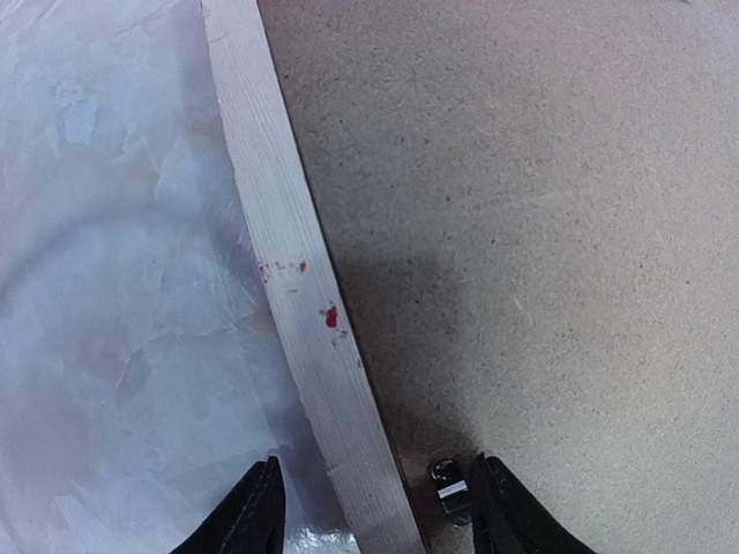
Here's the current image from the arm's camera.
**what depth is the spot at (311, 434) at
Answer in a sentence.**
Looking through the camera, the spot at (311, 434) is about 10.4 centimeters away.

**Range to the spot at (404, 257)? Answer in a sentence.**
Judging by eye, the spot at (404, 257) is 10.2 centimeters from the camera.

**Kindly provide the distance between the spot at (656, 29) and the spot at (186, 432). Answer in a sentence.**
The spot at (656, 29) and the spot at (186, 432) sit about 21.6 centimeters from each other.

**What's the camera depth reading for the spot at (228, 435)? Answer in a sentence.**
The camera sees the spot at (228, 435) at a depth of 10.2 centimeters.

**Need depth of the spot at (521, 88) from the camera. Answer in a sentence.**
The estimated depth of the spot at (521, 88) from the camera is 10.5 centimeters.

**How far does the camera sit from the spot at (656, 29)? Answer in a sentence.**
The spot at (656, 29) lies at roughly 11.1 centimeters from the camera.

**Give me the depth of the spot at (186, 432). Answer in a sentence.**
Judging by eye, the spot at (186, 432) is 10.1 centimeters from the camera.

